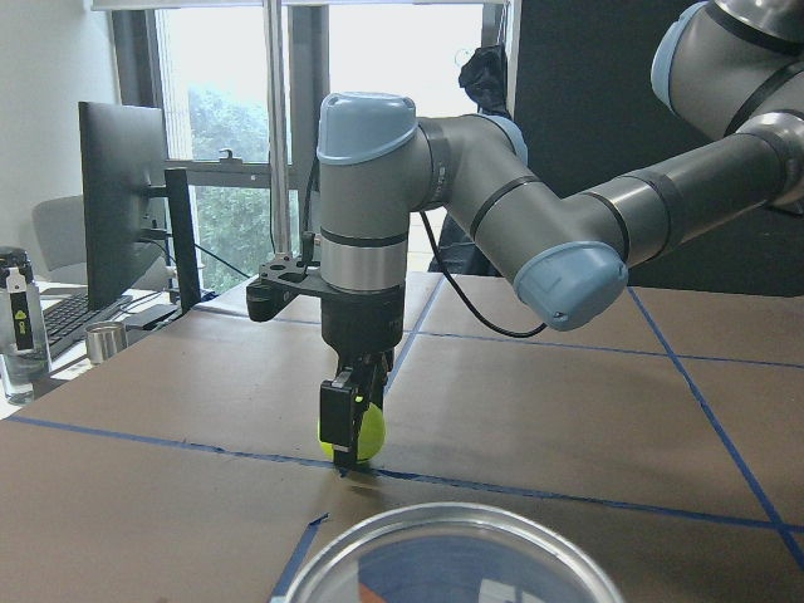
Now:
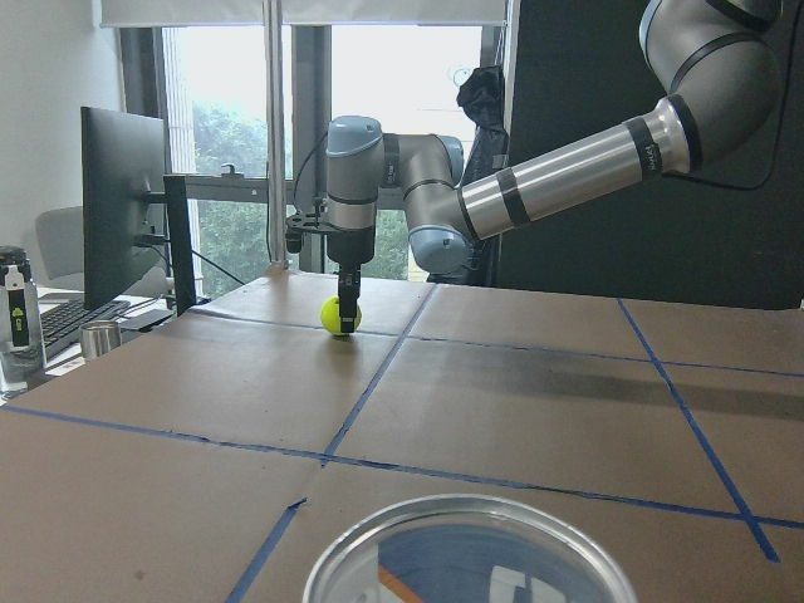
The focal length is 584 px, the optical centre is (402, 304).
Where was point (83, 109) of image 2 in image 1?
[81, 104]
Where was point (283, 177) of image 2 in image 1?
[285, 164]
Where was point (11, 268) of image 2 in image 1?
[13, 270]
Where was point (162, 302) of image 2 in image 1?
[165, 295]
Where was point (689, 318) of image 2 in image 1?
[701, 307]
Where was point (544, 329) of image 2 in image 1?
hidden
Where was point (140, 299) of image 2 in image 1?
[142, 293]
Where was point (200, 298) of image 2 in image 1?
[204, 292]
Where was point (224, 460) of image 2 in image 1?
[240, 472]
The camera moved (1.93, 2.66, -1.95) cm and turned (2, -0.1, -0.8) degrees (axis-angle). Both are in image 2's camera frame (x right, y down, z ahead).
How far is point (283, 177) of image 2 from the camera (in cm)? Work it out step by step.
In image 1: (285, 164)
Lens distortion: small
Without the rotation = (285, 164) rotated by (-2, 0.1, 0.8) degrees = (289, 184)
Disparity in y = 184 - 177 = 7 px, too small to triangulate
Depth ≈ 133.6 cm
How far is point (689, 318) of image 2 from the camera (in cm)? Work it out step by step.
In image 1: (701, 307)
Lens distortion: small
Without the rotation = (701, 307) rotated by (-2, 0.1, 0.8) degrees = (702, 332)
Disparity in y = 332 - 318 = 14 px
Pixels from centre = 332 - 304 = 28 px
Depth = (focal length × move down - pixels from centre × move ahead) / disparity = (584 × 2.66 - 28 × (-1.95)) / 14 = (1553.44 - (-54.6)) / 14 = 1608.04 / 14 = 114.9 cm
